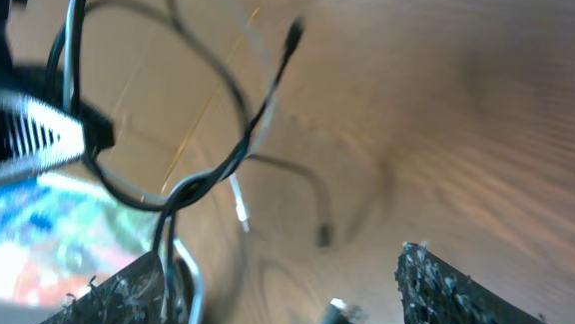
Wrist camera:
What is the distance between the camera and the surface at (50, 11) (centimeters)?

71.5

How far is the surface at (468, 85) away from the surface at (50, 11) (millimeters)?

865

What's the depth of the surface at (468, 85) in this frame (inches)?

13.6

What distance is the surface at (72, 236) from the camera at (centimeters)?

95.4

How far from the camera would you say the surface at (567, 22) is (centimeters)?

29.7

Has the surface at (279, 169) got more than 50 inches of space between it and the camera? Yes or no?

No

